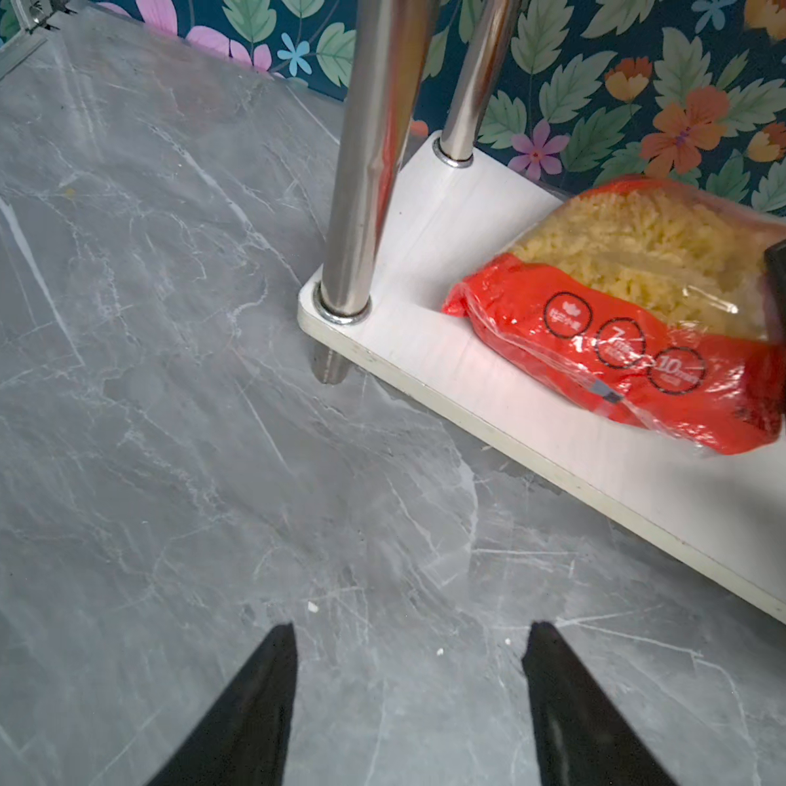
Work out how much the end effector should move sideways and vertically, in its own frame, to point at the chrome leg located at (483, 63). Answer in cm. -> You'd move 4.4 centimetres right and 13.8 centimetres up.
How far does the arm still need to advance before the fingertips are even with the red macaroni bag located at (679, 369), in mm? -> Close to 120 millimetres.
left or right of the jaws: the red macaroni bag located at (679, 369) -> That's right.
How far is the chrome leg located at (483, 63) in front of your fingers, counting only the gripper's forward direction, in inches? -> About 10.0 inches along the axis.
